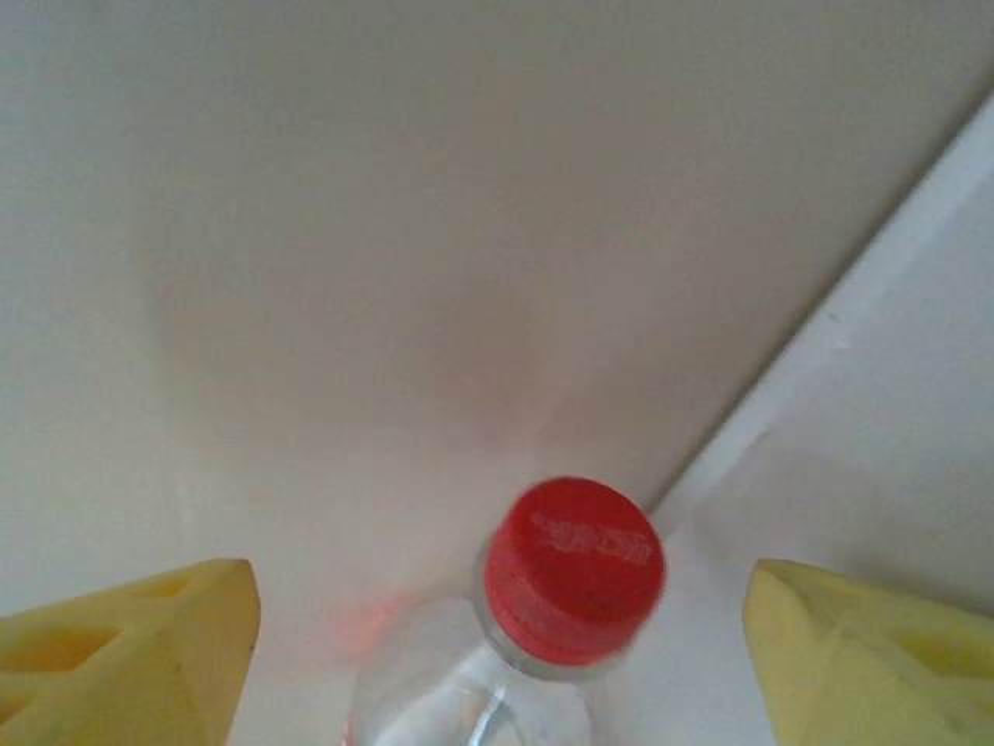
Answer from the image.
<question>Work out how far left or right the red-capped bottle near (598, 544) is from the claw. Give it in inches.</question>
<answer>For the red-capped bottle near (598, 544): 0.6 in right.</answer>
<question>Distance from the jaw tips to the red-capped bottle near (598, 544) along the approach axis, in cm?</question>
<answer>The red-capped bottle near (598, 544): 0.7 cm.</answer>
